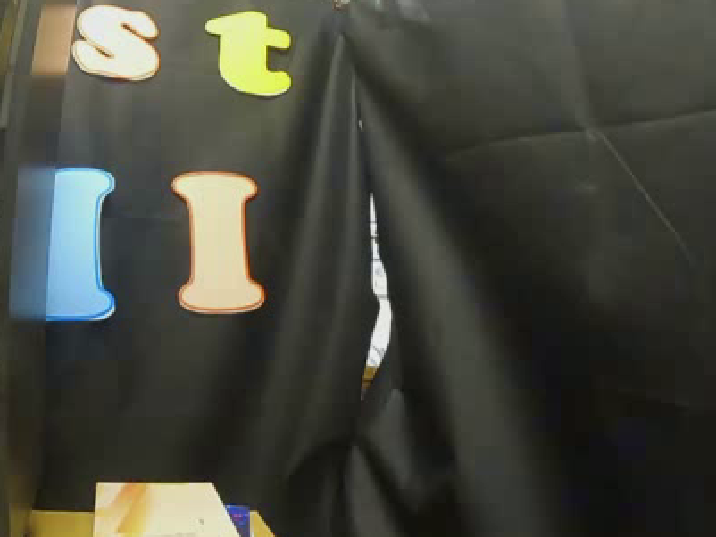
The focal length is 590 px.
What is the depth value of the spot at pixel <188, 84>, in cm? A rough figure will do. 112
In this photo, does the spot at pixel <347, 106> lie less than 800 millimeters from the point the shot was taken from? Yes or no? no
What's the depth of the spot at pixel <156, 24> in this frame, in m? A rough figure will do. 1.11
